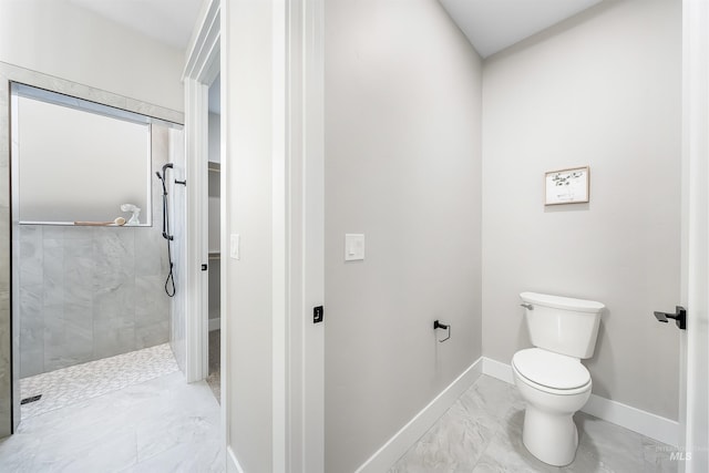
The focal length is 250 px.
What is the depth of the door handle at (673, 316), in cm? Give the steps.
Opposite edges: (653, 313), (686, 324)
Actual size ≈ 10.8 cm
Size in pixels = √((686 - 653)² + (324 - 313)²) = 35 px
Distance from the camera = focal length × actual size / size in pixels = 250 × 10.8 / 35 = 77.1 cm
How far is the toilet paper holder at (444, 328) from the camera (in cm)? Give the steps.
Opposite edges: (439, 320), (439, 342)
Actual size ≈ 13.7 cm
Size in pixels = 342 - 320 = 22 px
Distance from the camera = focal length × actual size / size in pixels = 250 × 13.7 / 22 = 155.7 cm
